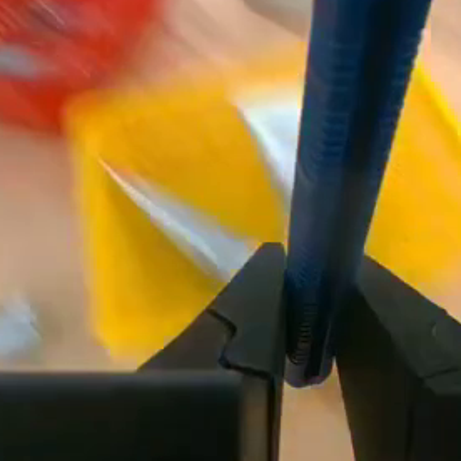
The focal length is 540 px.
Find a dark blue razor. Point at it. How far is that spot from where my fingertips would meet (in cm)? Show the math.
Where the fingertips would meet: at (318, 263), depth ≈ 10.9 cm
Dark blue razor: at (354, 86), depth ≈ 5.9 cm
Forward = object depth - fingertip depth = 5.9 - 10.9 = -5.0 cm
Right of the fingertips ≈ -0.1 cm
Down from the fingertips ≈ -2.8 cm
Distance = √(forward² + right² + down²) = √((-5.0)² + (-0.1)² + (-2.8)²) = 5.7 cm
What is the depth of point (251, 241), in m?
0.248
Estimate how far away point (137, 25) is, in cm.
33.2
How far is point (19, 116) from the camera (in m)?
0.296
